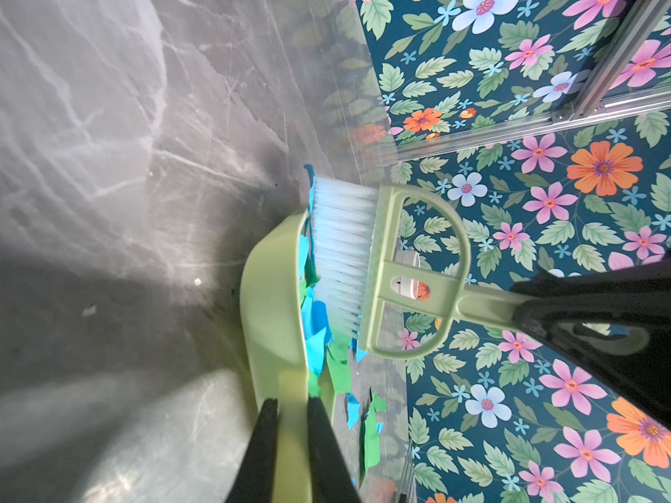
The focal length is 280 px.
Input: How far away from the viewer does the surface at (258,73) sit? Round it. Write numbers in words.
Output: sixteen centimetres
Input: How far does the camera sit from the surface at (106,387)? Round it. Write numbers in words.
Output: seven centimetres
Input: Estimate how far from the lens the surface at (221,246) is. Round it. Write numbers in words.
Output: twelve centimetres
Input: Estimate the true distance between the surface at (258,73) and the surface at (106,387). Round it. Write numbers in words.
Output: sixteen centimetres
